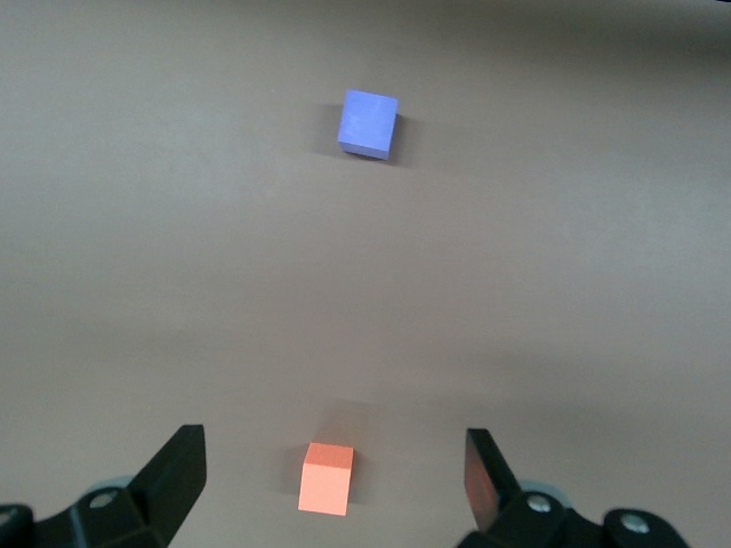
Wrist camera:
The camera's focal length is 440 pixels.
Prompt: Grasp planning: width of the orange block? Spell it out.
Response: Six centimetres

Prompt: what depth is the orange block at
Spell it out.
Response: Fifty-five centimetres

